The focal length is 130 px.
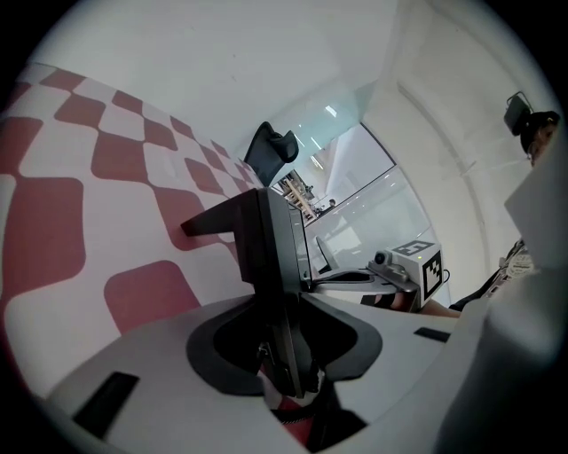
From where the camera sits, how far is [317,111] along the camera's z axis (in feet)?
3.70

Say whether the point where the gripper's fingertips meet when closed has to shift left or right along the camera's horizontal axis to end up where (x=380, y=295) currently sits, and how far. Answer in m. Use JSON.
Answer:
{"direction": "right", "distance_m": 0.104}

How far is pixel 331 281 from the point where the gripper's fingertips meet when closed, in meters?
0.07

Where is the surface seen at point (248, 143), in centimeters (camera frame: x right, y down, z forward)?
(-32.9, -80.3, 112.6)

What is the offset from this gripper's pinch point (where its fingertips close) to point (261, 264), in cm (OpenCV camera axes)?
(-2.4, -2.7, -1.8)

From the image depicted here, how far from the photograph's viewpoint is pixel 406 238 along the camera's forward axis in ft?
5.43

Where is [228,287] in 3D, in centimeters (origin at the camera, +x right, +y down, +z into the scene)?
(-6.0, 6.6, 13.2)

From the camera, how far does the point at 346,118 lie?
1423mm

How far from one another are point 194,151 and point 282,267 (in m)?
0.30

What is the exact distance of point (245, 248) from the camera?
3.80 inches

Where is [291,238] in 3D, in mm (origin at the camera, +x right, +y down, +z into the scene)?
(7, 9, 113)

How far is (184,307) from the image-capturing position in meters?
0.08

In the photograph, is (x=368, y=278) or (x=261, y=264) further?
(x=368, y=278)

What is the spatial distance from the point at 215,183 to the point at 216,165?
7.9 cm

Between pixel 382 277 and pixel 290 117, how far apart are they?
146.1cm

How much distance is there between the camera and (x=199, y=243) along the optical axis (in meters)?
0.13

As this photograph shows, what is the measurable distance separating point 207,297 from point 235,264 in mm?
60

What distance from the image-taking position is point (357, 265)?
6.362ft

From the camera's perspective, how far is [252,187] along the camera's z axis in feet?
1.35

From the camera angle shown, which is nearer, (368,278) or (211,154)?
(368,278)

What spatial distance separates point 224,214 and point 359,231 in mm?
2154

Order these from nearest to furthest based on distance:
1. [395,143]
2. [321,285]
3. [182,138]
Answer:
1. [321,285]
2. [182,138]
3. [395,143]

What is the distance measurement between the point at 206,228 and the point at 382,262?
218mm

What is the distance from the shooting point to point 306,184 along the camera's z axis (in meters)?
2.97

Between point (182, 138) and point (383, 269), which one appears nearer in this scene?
point (383, 269)

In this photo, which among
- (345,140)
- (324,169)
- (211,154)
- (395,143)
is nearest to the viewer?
(211,154)

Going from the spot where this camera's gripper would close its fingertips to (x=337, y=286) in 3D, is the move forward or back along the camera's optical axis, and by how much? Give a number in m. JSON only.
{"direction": "forward", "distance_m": 0.033}
